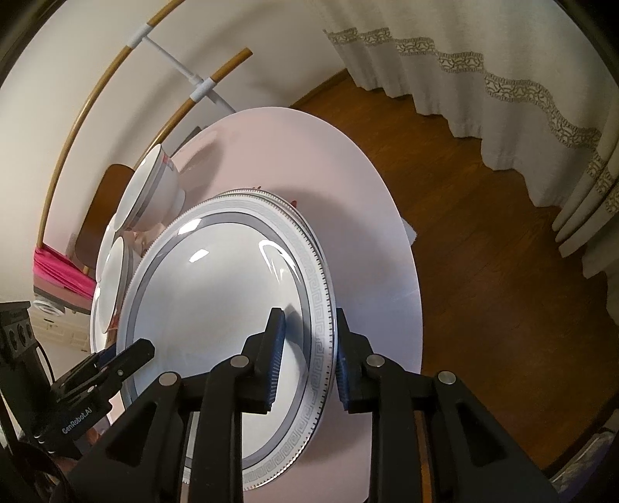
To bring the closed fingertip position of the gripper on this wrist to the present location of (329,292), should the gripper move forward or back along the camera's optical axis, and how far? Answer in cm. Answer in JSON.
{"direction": "back", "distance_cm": 3.1}

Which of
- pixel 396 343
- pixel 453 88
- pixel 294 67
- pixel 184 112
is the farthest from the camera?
pixel 294 67

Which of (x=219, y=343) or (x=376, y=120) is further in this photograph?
(x=376, y=120)

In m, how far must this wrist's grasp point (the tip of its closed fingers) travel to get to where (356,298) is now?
0.032

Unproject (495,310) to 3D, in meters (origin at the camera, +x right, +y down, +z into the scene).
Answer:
(0.598, 0.163, 0.561)

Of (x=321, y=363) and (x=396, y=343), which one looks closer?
(x=321, y=363)

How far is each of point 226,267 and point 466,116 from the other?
0.990 metres

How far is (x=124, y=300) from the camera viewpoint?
0.170 metres

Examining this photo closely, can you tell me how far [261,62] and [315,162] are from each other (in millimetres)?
1501

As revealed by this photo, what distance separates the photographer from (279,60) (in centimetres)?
113.6

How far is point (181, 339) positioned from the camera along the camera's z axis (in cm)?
16.4

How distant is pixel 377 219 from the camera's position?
0.457ft

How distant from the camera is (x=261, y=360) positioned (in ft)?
0.261

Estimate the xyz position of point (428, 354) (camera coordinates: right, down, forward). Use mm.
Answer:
(391, 305, 643)

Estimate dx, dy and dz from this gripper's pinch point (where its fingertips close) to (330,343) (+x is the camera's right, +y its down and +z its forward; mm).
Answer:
(9, -3, -38)

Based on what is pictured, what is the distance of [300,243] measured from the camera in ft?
0.374

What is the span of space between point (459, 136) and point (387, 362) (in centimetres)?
105.9

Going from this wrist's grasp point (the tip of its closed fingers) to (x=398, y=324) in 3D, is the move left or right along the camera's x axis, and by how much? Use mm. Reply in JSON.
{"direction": "right", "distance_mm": 49}

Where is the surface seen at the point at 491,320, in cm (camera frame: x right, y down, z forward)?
(58.1, 19.3, 56.1)

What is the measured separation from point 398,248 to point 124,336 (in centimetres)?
22.3

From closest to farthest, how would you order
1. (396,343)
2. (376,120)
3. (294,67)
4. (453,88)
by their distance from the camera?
(396,343)
(453,88)
(376,120)
(294,67)

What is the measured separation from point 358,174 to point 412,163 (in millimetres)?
886

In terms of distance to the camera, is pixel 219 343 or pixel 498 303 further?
pixel 498 303

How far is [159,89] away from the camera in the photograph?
3.148 feet

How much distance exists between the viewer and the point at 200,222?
0.561 ft

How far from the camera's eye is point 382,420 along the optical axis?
5.0cm

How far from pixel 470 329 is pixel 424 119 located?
91.7cm
